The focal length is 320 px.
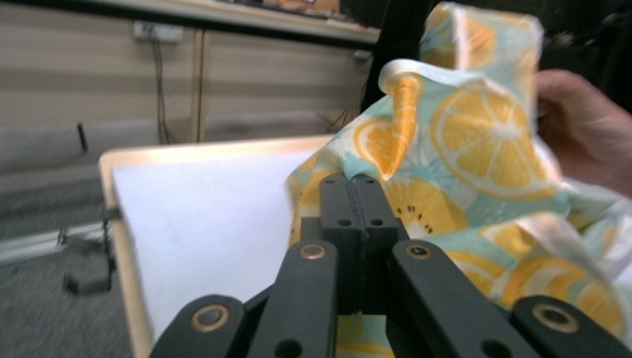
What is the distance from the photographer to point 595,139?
0.260 meters

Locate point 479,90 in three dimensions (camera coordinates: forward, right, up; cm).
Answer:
(14.8, 7.5, 4.1)

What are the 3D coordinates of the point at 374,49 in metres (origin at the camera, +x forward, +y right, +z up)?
(1.472, 0.269, 0.592)

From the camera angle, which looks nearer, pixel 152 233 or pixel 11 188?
pixel 152 233

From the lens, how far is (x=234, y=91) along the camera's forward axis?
155.9cm

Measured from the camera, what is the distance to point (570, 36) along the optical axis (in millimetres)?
245

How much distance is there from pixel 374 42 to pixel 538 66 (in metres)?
1.327

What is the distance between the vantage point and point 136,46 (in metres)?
1.210

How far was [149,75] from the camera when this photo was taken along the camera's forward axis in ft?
4.232

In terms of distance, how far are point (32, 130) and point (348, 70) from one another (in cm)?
162.6

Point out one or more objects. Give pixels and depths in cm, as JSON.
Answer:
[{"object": "bag cloth", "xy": [446, 149], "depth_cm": 14.3}]

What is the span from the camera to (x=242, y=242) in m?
0.322

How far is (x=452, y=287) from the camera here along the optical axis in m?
0.058

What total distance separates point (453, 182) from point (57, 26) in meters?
1.387

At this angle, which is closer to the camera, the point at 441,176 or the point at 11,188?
the point at 441,176

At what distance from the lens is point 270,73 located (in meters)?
1.607

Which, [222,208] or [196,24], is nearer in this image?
[222,208]

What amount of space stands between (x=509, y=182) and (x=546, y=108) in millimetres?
185
